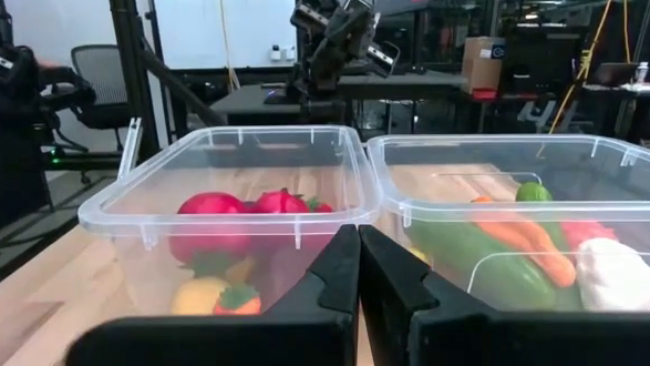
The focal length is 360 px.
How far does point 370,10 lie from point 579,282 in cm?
40.5

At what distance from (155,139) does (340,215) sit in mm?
650

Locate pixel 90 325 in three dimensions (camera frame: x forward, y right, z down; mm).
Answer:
(334, -216, 131)

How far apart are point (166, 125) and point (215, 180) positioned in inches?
128.92

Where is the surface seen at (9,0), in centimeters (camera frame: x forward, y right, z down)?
(260.8, -228.3, -131.7)

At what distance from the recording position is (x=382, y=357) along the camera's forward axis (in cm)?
7.9

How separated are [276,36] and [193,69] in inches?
31.74

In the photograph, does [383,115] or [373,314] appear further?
[383,115]

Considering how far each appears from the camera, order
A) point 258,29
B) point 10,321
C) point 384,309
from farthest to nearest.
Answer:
point 258,29 → point 10,321 → point 384,309

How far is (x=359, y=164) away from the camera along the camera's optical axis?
29.4cm

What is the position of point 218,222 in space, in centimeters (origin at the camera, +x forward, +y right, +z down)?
(20.0, -5.8, 2.2)

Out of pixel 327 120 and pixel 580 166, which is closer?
pixel 580 166

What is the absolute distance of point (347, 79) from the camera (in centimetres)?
108.4

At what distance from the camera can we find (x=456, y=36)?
10.619 feet

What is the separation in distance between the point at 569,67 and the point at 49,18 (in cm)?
362.7

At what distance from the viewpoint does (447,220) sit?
0.694ft

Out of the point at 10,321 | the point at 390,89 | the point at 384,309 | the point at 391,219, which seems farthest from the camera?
the point at 390,89

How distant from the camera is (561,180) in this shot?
0.383 m

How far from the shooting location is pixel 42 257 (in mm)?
440

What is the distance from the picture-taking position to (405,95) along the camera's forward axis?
106.5 cm

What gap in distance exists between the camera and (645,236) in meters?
0.228

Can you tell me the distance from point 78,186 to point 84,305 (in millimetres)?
3028

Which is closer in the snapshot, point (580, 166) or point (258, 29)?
point (580, 166)
